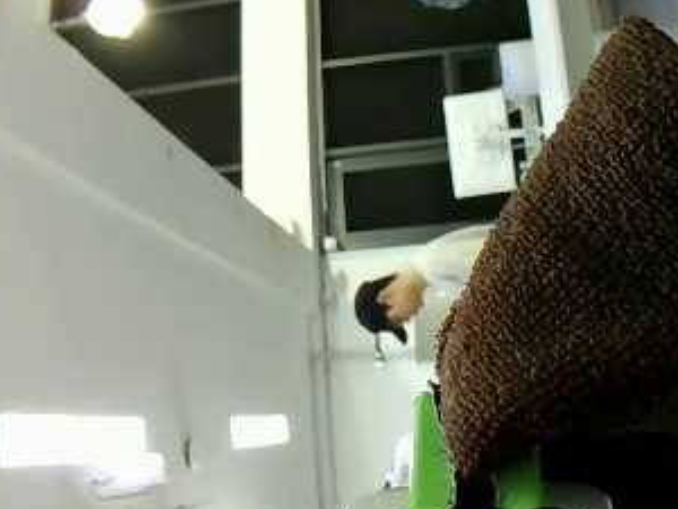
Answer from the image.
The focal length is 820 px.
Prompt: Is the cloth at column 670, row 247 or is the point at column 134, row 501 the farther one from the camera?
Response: The point at column 134, row 501, it's more distant.

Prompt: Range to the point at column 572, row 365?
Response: The point at column 572, row 365 sits about 0.4 feet away.

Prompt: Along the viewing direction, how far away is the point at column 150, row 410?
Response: It's about 11.5 feet away.

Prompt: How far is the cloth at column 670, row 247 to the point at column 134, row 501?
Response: Around 11.1 feet.

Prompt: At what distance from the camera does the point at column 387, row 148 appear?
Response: Estimated at 20.3 feet.

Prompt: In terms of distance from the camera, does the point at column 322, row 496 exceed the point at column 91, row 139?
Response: Yes.

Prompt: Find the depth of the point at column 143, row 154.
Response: That's 12.3 feet.

